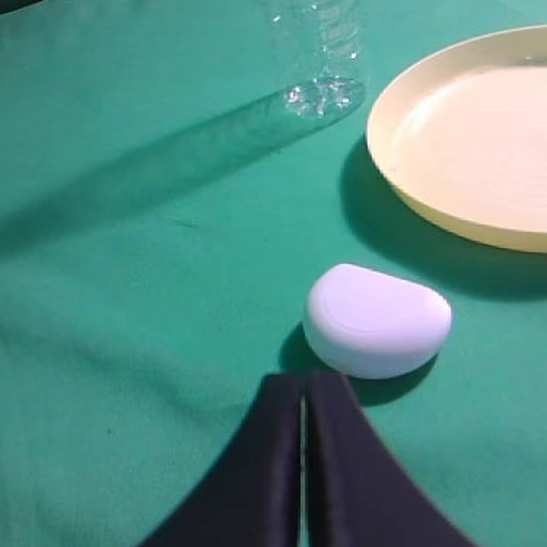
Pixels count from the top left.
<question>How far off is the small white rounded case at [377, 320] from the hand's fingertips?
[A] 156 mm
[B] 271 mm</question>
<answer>[A] 156 mm</answer>
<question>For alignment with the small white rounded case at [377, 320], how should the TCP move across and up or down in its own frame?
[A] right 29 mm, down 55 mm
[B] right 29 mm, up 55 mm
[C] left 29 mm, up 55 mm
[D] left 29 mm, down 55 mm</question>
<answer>[A] right 29 mm, down 55 mm</answer>
